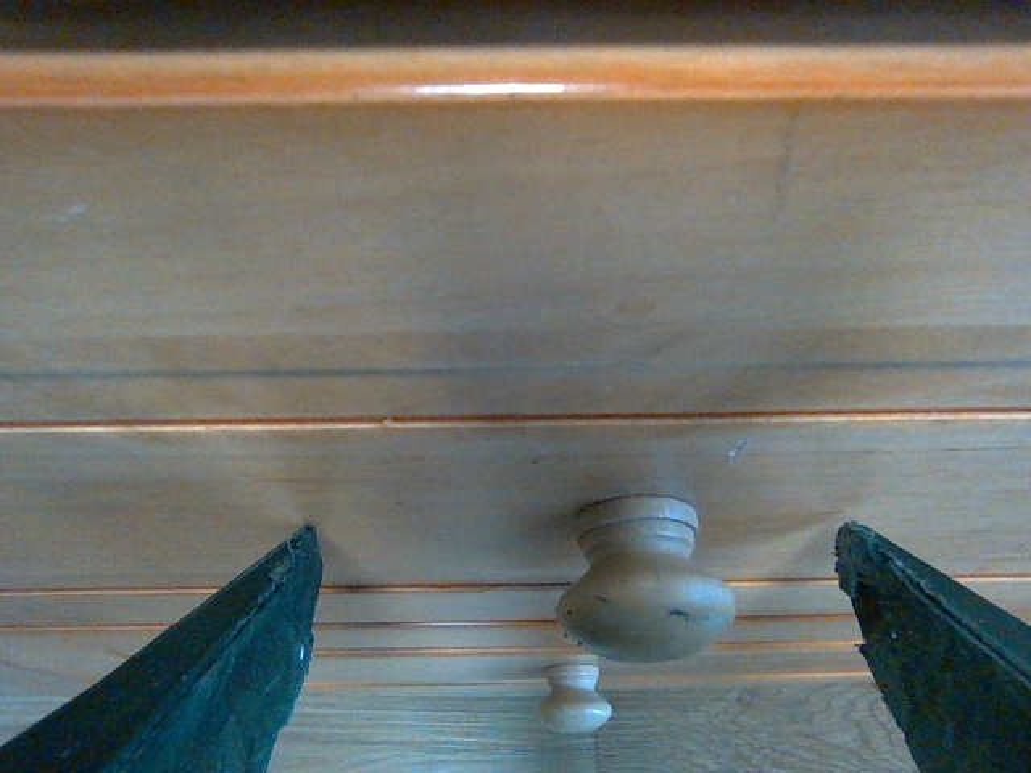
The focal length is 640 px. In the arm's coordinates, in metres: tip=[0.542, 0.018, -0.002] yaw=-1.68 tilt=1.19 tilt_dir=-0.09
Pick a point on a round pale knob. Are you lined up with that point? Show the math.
Round pale knob: pixel (574, 709)
Going straight down, the gripper lands at: (566, 538)
Error right in the image ≈ 0.006 m
Error up in the image ≈ 0.005 m, after correcting for the viewing angle (in raw pixels, the point is below the landing spot)
Image right, in the arm's axes = (cos(yaw), sin(yaw)) = (cos(-1.68), sin(-1.68)) = (-0.109, -0.994)
Image up, in the arm's axes = (-sin(yaw), cos(yaw)) = (0.994, -0.109)
Move = error right · image right + error up · image up = 0.006 · (-0.109, -0.994) + 0.005 · (0.994, -0.109) = (0.004, -0.007) m
Goal = tip + move = (0.542, 0.018) + (0.004, -0.007) = (0.546, 0.011) m
Distance to move = √(0.004² + (-0.007)²) = 0.008 m
Lined up (within 0.02 m)? 0.008 < 0.02, so yes
